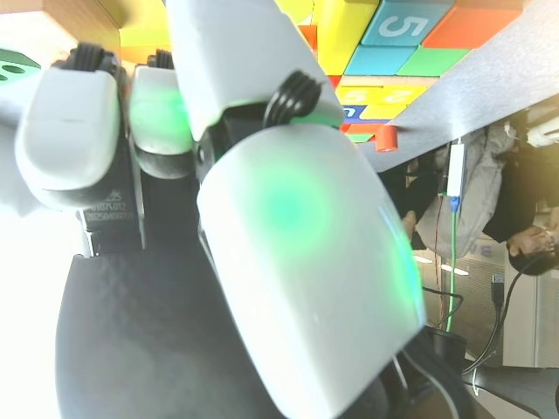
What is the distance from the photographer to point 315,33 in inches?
6.40

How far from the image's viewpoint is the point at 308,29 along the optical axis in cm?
16.1

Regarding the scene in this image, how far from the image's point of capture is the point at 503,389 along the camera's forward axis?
447mm

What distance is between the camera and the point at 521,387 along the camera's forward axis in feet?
1.372
